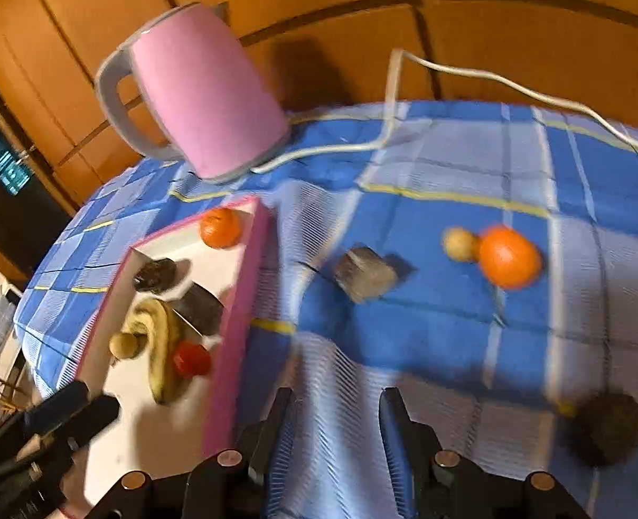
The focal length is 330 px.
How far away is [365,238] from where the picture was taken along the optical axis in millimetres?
252

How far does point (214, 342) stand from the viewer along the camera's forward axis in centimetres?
22.7

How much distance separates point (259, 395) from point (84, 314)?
0.340 m

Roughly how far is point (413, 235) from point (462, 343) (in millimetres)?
95

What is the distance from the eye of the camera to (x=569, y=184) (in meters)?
0.219

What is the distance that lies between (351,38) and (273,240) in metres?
0.327

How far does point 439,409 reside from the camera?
0.149 m

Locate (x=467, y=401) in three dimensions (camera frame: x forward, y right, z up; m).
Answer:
(0.147, 0.079, -0.074)

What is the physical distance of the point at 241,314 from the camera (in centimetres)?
21.8

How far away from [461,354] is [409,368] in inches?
1.27

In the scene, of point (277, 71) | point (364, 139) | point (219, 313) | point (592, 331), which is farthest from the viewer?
point (277, 71)

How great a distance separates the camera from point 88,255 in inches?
19.89

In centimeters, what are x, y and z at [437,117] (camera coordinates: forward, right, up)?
(35.1, 13.9, 17.8)

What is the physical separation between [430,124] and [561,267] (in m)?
0.234

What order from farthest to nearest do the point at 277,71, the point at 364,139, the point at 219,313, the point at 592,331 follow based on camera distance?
the point at 277,71 > the point at 364,139 > the point at 219,313 > the point at 592,331

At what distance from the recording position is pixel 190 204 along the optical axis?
0.410m

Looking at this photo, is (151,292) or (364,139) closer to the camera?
(151,292)

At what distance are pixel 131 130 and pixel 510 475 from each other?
502mm

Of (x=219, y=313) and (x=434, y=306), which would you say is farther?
(x=219, y=313)

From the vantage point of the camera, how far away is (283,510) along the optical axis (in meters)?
0.133

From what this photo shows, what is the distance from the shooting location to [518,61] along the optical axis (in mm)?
302

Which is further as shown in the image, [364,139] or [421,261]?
[364,139]

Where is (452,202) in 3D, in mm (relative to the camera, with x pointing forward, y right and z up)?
(249, 109, 50)
